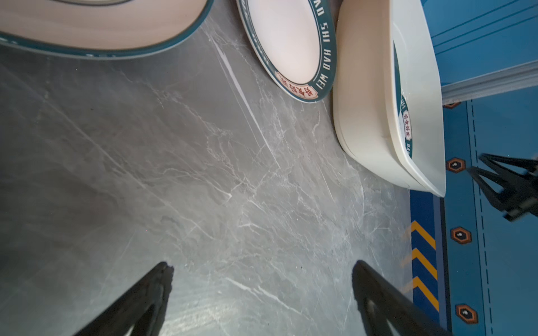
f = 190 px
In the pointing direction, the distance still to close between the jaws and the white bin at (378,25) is 215 millimetres.
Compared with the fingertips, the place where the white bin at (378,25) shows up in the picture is higher.
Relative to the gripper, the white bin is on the right.
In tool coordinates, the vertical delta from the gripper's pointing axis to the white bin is 128 millimetres up.
